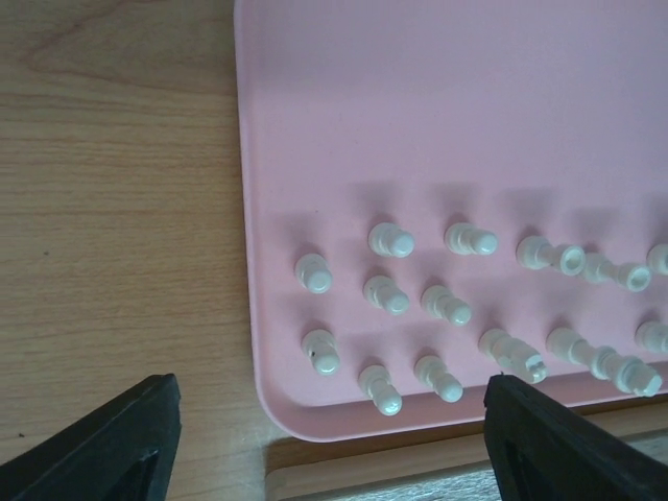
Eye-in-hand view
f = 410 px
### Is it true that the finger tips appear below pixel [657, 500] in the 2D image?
No.

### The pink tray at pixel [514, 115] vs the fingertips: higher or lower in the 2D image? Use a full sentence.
The pink tray at pixel [514, 115] is higher in the 2D image.

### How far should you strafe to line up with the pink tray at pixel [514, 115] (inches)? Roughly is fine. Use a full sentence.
Measured sideways from the fingers, the position of the pink tray at pixel [514, 115] is 4 in right.

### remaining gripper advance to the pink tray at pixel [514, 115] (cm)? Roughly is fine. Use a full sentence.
Along the tool axis, the pink tray at pixel [514, 115] sits beyond the tool tip by 14 cm.

